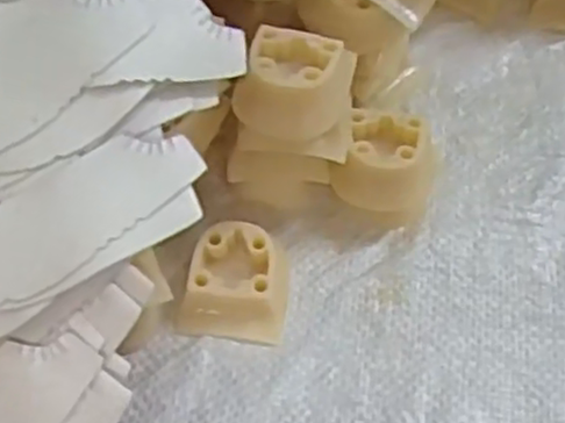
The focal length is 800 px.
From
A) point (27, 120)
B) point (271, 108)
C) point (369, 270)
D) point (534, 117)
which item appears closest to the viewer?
point (27, 120)

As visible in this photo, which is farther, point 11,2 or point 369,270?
point 369,270

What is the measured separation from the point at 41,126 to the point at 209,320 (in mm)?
92

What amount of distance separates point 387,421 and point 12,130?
155 mm

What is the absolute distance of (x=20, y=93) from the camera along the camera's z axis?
0.243 m

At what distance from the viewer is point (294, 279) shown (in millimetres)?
302

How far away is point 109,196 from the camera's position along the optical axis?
0.235 metres

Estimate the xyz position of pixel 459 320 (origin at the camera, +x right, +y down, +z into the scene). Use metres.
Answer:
(0.066, 0.041, 0.294)

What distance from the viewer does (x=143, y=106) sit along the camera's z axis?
0.812 feet

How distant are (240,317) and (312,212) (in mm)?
56

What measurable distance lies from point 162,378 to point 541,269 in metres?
0.149

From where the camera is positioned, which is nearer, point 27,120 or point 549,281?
point 27,120

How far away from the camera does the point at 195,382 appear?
27.9 cm

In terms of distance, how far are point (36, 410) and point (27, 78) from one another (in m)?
0.100

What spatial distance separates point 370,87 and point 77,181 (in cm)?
14.3

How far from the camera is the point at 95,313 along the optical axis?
0.775ft

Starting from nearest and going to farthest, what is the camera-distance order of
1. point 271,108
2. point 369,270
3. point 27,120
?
point 27,120, point 271,108, point 369,270

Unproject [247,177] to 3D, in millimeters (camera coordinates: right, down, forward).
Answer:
(-13, -13, 307)

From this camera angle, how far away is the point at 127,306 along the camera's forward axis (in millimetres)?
236

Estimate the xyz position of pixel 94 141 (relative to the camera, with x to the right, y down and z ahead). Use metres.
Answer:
(-0.056, -0.021, 0.244)

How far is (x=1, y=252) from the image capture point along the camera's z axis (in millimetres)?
232

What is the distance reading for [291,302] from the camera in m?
0.297

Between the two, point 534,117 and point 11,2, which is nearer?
point 11,2
